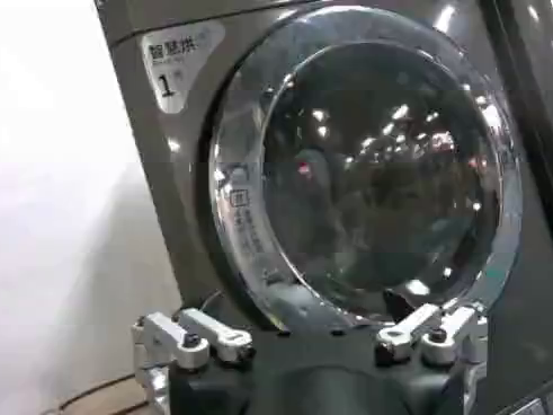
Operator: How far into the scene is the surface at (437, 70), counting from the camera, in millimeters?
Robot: 575
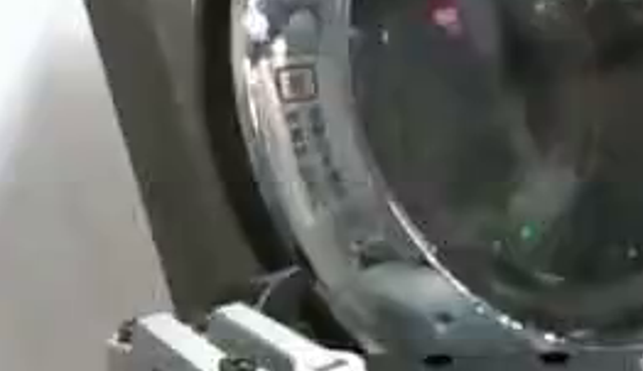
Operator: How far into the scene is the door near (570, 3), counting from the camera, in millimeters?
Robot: 576
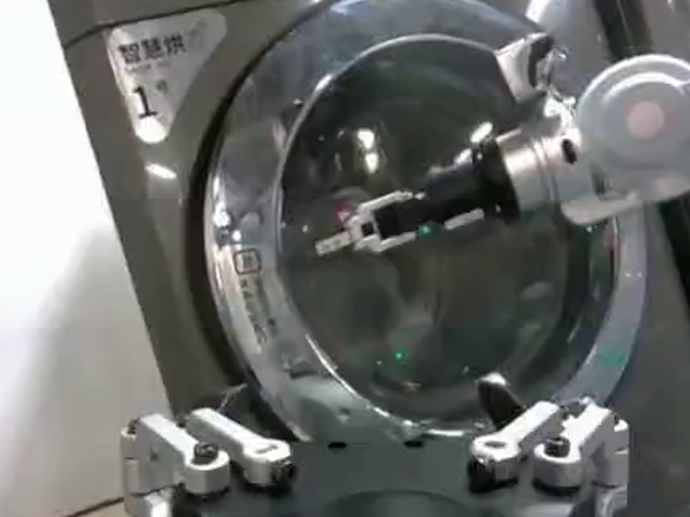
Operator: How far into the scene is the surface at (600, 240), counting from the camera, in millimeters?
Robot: 615
